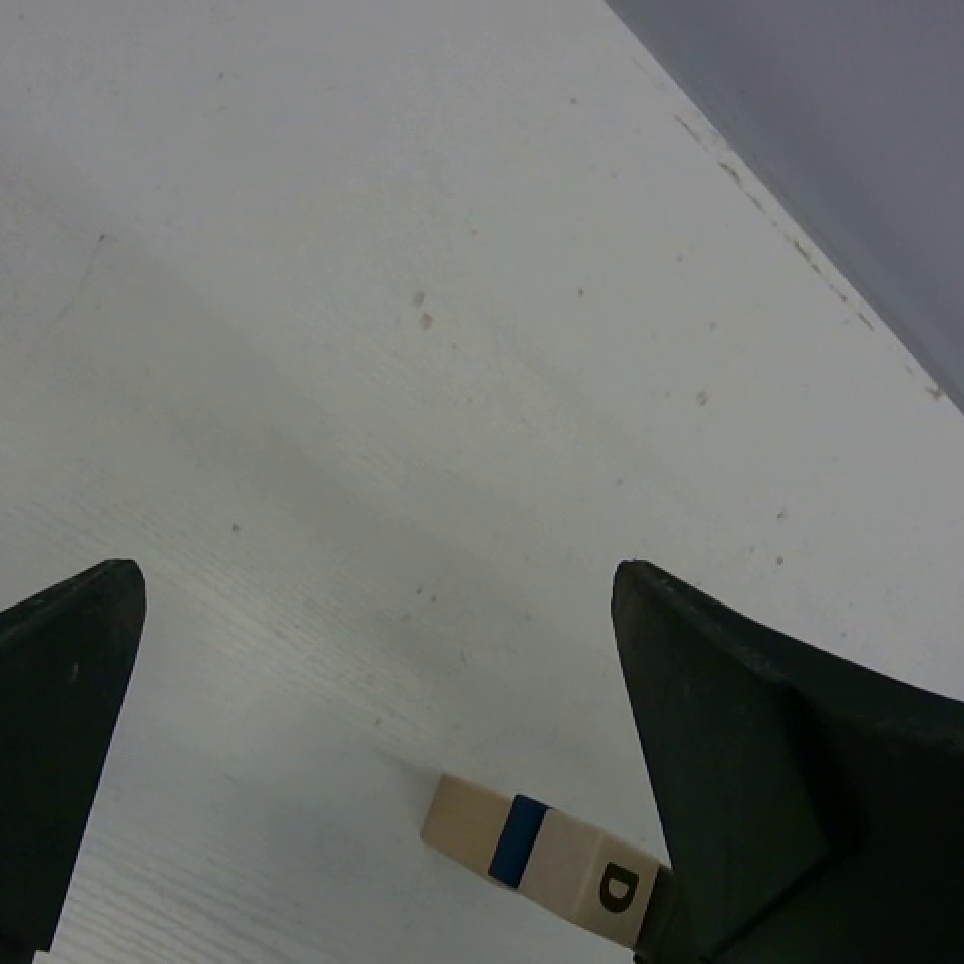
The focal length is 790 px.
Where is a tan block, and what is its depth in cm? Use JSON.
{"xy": [585, 874], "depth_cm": 26.7}
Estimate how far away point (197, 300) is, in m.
0.332
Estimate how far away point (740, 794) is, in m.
0.094
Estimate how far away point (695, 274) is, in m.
0.468
